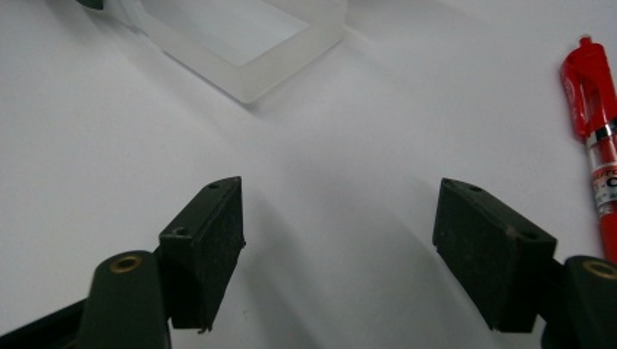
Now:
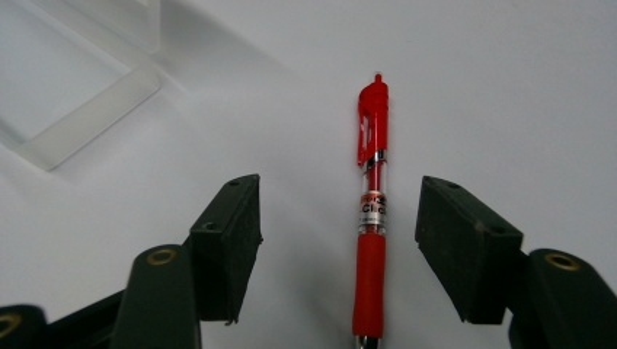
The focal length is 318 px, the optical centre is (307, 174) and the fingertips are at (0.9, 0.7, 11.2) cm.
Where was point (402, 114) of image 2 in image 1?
out of view
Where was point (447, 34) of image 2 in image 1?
out of view
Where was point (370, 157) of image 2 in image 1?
[599, 127]
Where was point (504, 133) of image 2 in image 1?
out of view
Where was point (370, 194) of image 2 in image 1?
[612, 166]
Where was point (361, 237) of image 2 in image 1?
[606, 218]
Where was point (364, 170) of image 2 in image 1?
[593, 142]
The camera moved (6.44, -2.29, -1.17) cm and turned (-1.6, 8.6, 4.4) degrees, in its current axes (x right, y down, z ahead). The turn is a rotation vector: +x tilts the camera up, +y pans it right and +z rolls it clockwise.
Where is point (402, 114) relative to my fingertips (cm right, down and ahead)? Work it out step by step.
Match in image 1: out of view, so can't triangulate
Depth ≈ 17.6 cm
Right of the camera = (x - centre x) × depth / focal length = (402 - 307) × 17.6 / 318 = 5.3 cm
Down from the camera = (y - centre y) × depth / focal length = (114 - 174) × 17.6 / 318 = -3.3 cm
Offset = (right, down, depth) - fingertips = (5.3, -3.3, 17.6) - (0.9, 0.7, 11.2) = (4.4, -4.0, 6.4) cm
Between the fingers? no
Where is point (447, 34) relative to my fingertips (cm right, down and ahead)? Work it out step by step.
Match in image 1: out of view, so can't triangulate
Depth ≈ 21.0 cm
Right of the camera ≈ 9.3 cm
Down from the camera ≈ -9.4 cm
Offset = (right, down, depth) - fingertips = (9.3, -9.4, 21.0) - (0.9, 0.7, 11.2) = (8.4, -10.1, 9.8) cm
Between the fingers? no
